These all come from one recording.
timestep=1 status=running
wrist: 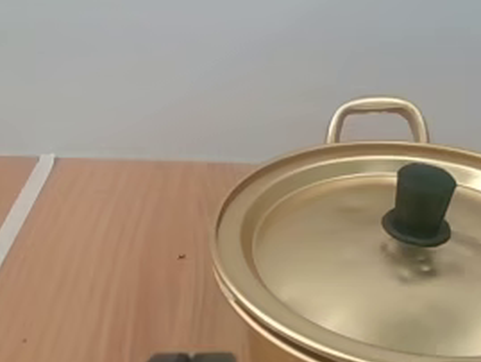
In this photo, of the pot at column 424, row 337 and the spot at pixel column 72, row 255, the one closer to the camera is the pot at column 424, row 337.
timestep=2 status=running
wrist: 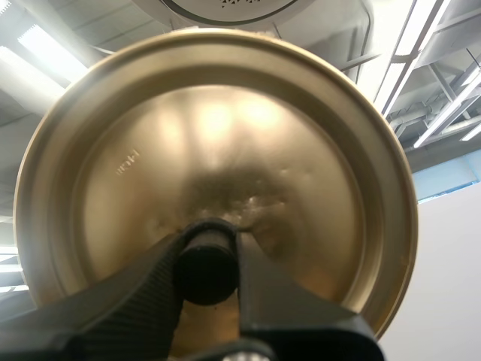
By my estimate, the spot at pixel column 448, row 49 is 248 cm from the camera.
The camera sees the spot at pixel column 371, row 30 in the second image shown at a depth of 214 cm.
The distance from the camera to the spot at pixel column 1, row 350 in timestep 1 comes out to 32 cm.
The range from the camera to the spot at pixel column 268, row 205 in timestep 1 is 31 cm.
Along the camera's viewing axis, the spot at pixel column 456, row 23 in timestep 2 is 217 cm out.
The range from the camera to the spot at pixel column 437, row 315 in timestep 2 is 43 cm.
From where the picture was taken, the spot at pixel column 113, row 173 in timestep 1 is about 48 cm away.
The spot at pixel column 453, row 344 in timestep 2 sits 42 cm from the camera.
